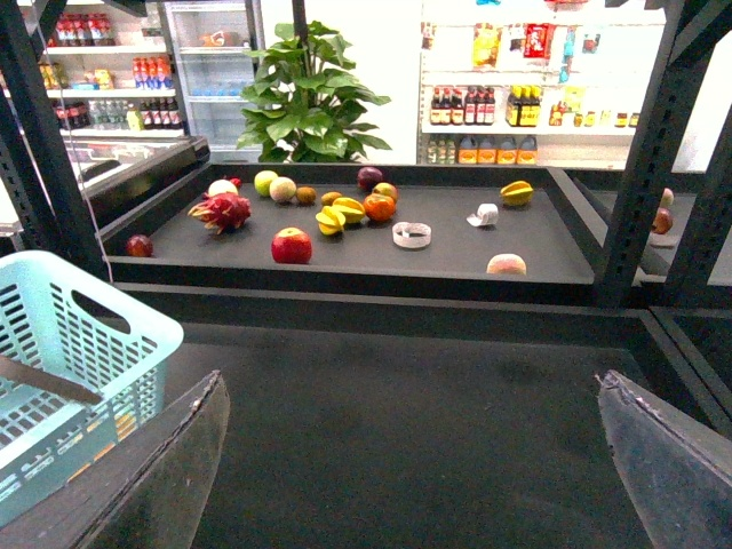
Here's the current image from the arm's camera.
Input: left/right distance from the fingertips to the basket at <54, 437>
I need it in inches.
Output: Best guess: 11.1 inches to the left.
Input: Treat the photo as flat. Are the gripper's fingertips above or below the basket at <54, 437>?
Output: The gripper's fingertips appear above the basket at <54, 437> in the photo.
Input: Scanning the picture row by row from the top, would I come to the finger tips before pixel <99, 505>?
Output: Yes.
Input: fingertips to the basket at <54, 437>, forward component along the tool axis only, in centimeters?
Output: Estimated 19.5 centimeters.
